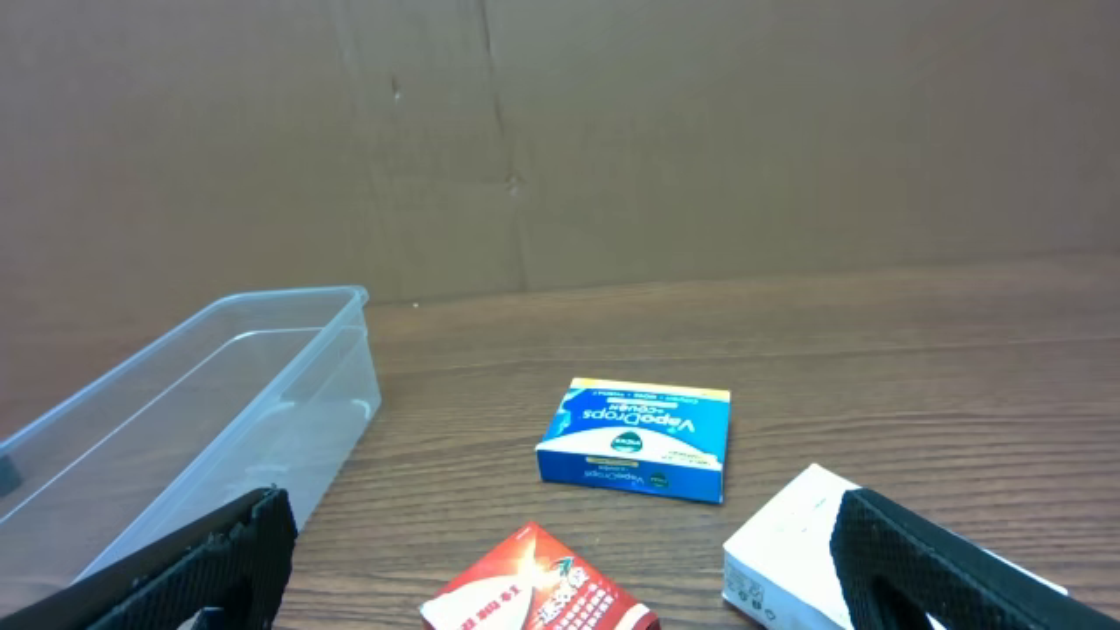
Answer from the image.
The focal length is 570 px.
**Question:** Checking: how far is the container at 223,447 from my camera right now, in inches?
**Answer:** Approximately 11.0 inches.

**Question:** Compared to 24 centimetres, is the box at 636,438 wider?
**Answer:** no

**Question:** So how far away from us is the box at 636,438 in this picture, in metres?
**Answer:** About 0.355 metres from the camera.

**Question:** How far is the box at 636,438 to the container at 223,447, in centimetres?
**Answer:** Just about 22.8 centimetres.

